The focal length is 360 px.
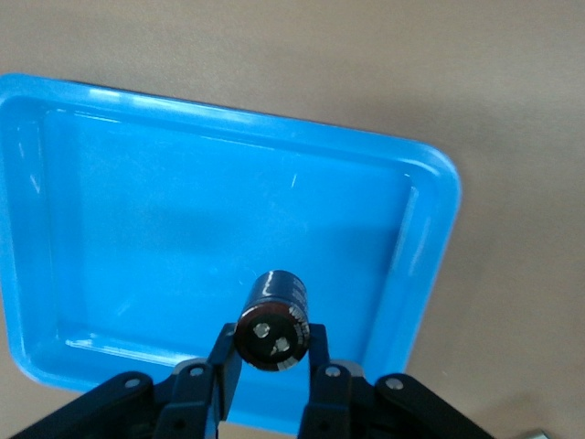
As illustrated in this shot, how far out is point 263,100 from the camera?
0.830ft

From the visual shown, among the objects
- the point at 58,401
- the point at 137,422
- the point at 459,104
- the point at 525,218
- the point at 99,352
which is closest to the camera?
the point at 137,422

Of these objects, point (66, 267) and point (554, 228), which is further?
point (66, 267)

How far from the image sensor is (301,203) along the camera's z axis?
0.274 meters

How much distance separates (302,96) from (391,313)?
0.180 m

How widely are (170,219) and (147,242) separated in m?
0.030

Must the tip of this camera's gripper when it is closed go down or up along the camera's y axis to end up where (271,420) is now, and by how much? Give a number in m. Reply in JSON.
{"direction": "down", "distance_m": 0.112}

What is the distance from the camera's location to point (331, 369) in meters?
0.119

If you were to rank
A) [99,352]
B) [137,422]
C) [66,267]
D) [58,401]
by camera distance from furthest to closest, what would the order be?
[58,401]
[99,352]
[66,267]
[137,422]

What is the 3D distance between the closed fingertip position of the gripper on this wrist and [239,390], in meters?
0.191

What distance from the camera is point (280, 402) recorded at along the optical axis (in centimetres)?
32.3

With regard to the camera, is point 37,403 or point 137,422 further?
point 37,403

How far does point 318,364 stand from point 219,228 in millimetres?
180

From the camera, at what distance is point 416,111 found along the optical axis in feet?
0.813

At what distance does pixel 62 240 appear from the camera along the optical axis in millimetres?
300

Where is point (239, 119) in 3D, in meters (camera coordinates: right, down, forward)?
(-0.035, -0.066, 0.225)

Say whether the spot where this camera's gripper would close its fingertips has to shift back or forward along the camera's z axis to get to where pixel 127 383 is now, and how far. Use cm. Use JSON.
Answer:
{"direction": "back", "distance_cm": 5.6}

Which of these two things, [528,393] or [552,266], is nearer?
[552,266]

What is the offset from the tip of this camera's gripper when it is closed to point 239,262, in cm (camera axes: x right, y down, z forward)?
(-3.6, -3.0, 13.0)

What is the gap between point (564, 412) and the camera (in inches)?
12.68

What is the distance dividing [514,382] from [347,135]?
273 millimetres

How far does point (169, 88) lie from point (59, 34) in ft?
0.275

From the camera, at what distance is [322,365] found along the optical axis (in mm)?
123

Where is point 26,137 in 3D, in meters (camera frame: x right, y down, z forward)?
(-0.201, -0.064, 0.262)

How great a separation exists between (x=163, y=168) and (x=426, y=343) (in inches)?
10.42

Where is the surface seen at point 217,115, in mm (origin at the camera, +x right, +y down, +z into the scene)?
(-50, -69, 226)

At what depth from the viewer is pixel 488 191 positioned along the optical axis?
0.861 ft
